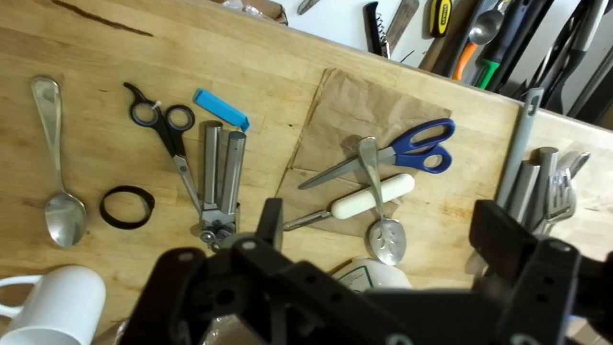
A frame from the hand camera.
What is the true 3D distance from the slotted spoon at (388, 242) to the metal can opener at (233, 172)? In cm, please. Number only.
24.7
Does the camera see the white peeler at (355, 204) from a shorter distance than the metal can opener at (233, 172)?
no
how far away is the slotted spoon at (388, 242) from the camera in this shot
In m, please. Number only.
0.497
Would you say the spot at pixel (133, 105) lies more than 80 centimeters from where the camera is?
no
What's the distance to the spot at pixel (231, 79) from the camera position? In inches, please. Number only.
14.1
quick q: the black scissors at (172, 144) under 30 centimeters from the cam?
no
